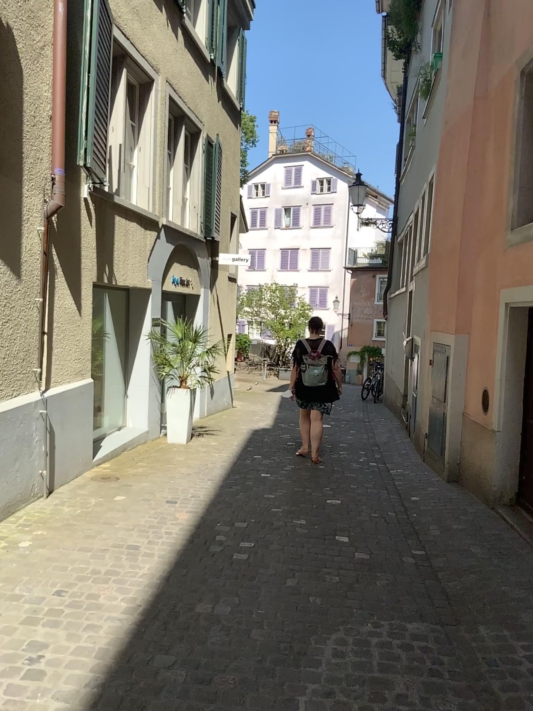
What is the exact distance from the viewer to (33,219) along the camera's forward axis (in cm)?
445

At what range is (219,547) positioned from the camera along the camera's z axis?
386 centimetres

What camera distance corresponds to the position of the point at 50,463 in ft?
15.7

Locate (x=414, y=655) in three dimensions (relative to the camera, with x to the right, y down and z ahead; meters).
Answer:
(0.64, 1.33, 2.62)

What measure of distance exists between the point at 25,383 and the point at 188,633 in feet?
8.13

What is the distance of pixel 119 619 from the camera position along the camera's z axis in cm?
281

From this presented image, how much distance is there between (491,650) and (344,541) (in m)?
1.50

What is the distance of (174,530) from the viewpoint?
13.5ft

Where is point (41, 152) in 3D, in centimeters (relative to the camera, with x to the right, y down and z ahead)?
(-174, -154, 456)

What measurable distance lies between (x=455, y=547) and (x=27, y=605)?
8.95ft

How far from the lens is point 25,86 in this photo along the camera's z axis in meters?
4.22

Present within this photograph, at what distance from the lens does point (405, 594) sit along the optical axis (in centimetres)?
329

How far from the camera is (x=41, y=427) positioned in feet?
15.1

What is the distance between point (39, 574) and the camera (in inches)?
127

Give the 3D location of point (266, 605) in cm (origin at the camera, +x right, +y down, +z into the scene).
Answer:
(-1, 129, 305)
